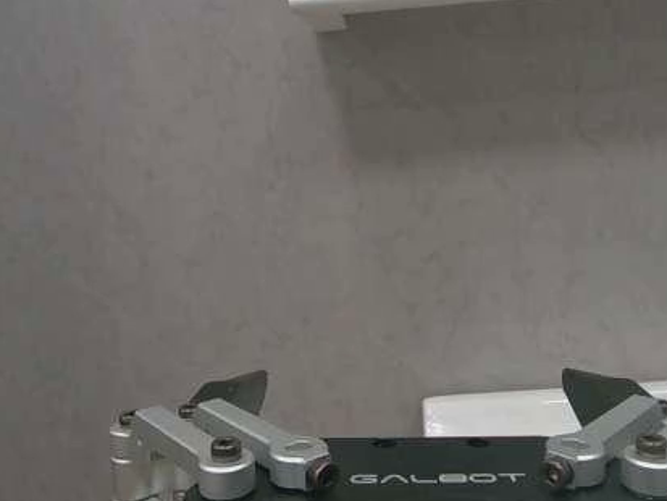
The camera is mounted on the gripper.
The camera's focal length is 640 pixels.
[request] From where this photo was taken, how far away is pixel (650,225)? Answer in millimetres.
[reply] 629
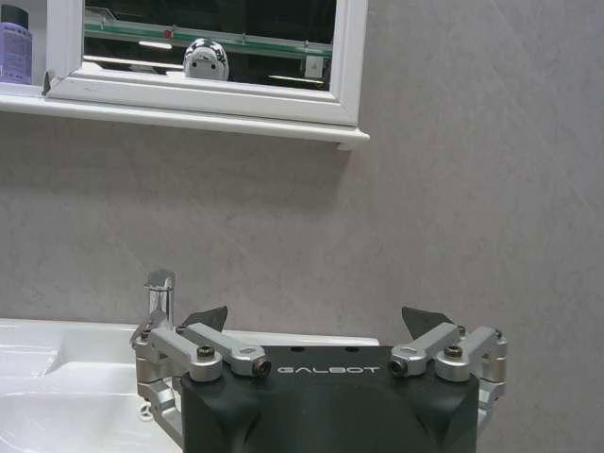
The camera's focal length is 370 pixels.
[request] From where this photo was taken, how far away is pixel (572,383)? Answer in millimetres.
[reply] 634
